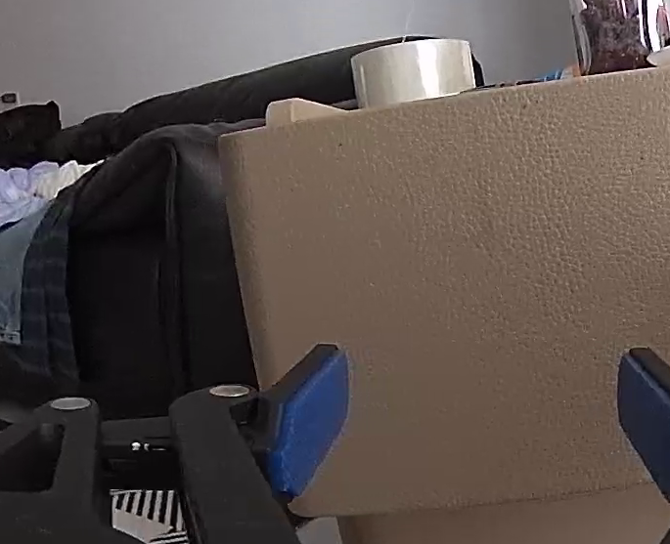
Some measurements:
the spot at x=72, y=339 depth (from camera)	1206 mm
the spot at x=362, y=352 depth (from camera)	268 mm
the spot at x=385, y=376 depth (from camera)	267 mm
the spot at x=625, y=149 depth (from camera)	235 mm
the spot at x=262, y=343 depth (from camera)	281 mm
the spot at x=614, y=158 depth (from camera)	237 mm
